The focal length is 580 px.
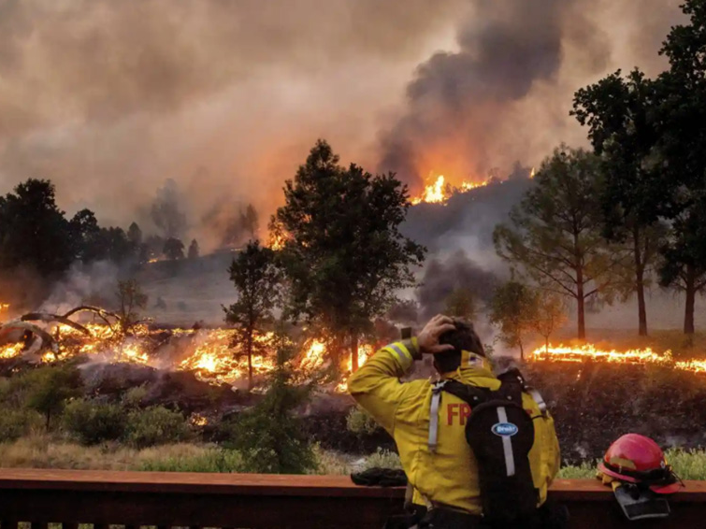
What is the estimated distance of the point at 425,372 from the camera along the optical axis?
32724 millimetres

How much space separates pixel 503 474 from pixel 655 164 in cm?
2081

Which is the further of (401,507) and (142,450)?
(142,450)

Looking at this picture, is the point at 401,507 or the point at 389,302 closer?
the point at 401,507

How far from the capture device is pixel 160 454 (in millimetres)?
13602

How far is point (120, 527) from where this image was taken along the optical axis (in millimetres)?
5392

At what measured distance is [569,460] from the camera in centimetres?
1858

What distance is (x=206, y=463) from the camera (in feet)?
32.9

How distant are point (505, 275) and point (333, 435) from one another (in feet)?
194

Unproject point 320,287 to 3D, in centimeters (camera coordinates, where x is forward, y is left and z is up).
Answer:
(3285, 187, -131)

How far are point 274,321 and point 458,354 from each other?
1172 inches

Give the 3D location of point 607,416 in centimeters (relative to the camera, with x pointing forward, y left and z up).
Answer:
(2330, -1023, -611)

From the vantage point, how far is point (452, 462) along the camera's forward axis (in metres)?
2.51

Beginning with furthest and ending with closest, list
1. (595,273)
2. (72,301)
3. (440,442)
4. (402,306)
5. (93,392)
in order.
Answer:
(72,301) → (402,306) → (595,273) → (93,392) → (440,442)

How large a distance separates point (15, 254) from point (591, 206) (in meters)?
61.2

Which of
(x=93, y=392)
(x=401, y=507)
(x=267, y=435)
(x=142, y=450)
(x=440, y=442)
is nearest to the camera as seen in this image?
(x=440, y=442)

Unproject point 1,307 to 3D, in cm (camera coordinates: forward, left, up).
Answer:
(5117, 3157, -382)

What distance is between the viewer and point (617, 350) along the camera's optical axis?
105 feet

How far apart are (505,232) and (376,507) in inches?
1441

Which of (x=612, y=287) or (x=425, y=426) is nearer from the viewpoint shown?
(x=425, y=426)

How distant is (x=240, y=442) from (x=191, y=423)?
11.8 m

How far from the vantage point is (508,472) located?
2366 millimetres

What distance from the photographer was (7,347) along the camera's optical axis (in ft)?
127
